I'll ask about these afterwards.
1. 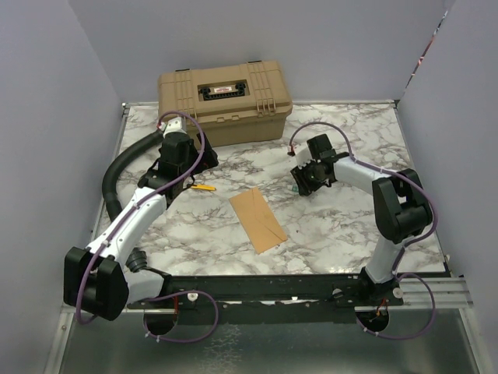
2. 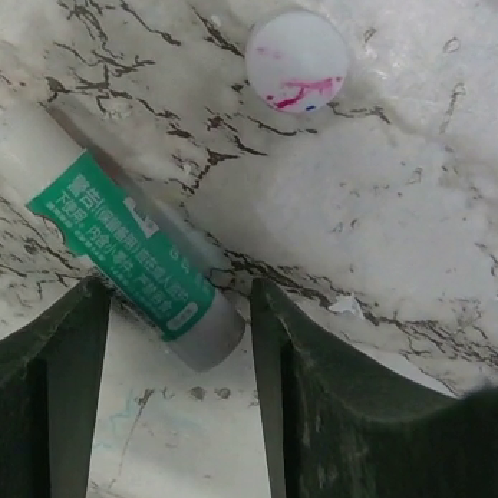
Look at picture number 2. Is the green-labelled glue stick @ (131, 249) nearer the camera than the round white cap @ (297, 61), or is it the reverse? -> Looking at the green-labelled glue stick @ (131, 249) and the round white cap @ (297, 61), the camera sits closer to the round white cap.
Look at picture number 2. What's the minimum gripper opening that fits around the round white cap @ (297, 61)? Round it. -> To grasp the round white cap @ (297, 61), the gripper must open about 2 cm.
